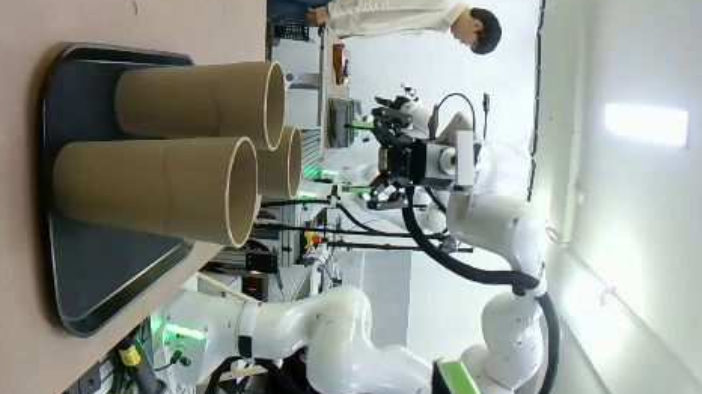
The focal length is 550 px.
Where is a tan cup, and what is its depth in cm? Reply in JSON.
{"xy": [181, 187], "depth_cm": 38.8}
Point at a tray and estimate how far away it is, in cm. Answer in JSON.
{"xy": [101, 268], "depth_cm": 50.8}
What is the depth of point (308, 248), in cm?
273.8
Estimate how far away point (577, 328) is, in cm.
323.1
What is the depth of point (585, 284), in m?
3.21
